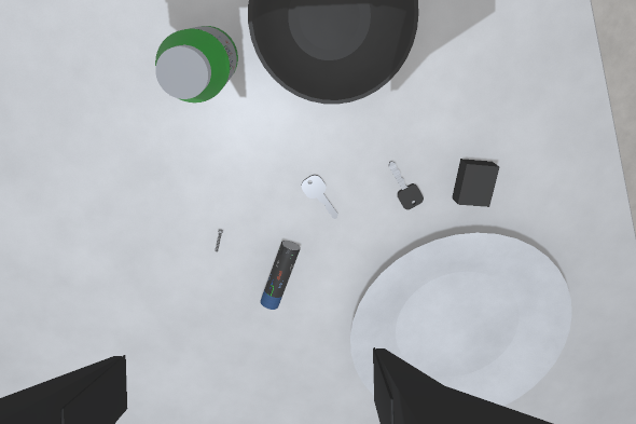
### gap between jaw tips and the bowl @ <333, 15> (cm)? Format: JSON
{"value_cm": 30.0}

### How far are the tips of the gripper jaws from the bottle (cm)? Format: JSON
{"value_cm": 19.4}

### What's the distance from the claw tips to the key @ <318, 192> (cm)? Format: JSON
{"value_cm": 28.6}

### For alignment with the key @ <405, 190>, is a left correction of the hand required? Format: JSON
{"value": false}

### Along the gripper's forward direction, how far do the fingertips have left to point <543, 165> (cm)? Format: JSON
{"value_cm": 28.9}

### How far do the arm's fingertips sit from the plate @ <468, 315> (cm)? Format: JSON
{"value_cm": 38.4}

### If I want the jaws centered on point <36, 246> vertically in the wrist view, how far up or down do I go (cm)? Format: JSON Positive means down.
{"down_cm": -0.6}

